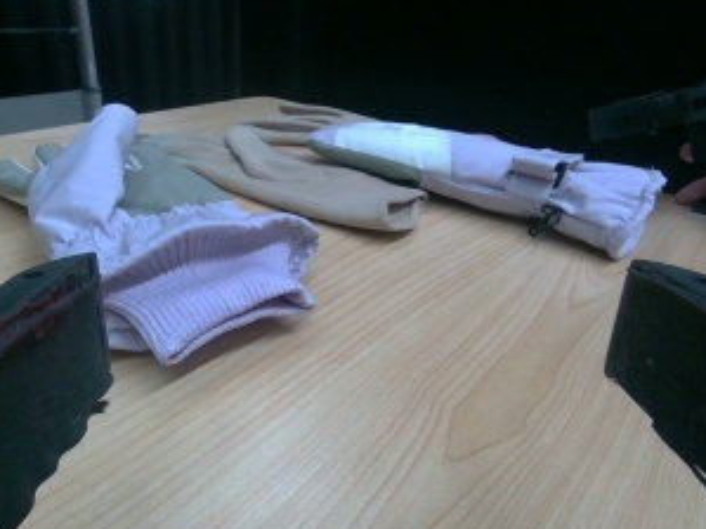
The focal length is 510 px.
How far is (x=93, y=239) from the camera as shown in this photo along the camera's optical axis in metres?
0.22

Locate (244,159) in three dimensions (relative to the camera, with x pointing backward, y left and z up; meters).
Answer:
(-0.375, 0.081, 0.078)

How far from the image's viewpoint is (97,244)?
0.22 m

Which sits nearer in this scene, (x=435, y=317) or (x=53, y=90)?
(x=435, y=317)

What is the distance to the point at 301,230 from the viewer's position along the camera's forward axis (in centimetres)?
23.8

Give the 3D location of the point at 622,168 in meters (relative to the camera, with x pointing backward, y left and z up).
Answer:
(-0.329, -0.165, 0.059)

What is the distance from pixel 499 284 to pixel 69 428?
0.23 metres

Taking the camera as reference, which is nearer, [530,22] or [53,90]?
[530,22]

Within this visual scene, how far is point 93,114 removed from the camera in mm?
1610

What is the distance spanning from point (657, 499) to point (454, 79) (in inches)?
23.69

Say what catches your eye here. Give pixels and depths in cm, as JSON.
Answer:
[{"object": "dark clip", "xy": [551, 218], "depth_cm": 32.6}]

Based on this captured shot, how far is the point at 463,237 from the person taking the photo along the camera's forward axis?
1.069 ft

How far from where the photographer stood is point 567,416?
0.638 feet

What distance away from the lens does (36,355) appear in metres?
0.07

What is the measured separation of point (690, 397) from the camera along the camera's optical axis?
0.251 feet

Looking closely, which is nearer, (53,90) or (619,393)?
(619,393)

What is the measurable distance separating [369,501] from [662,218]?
33.2 cm

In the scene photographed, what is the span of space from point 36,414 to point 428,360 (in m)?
0.17
